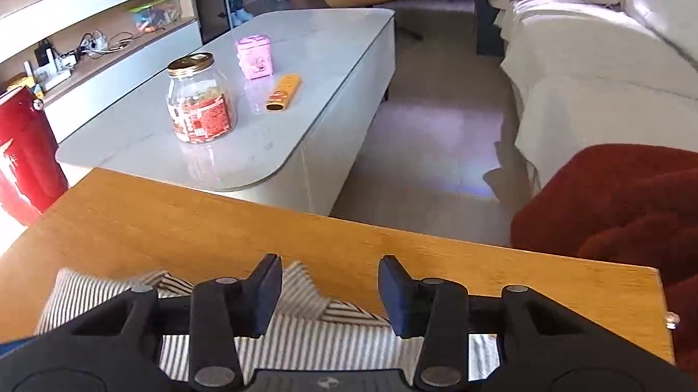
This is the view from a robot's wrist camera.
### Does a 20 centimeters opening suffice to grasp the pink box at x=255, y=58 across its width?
yes

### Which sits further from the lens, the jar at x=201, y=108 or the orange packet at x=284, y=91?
the orange packet

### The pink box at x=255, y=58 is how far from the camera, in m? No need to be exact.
0.86 meters

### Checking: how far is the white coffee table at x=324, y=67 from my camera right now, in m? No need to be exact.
0.91 meters

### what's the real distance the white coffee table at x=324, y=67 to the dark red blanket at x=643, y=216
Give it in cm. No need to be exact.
76 centimeters

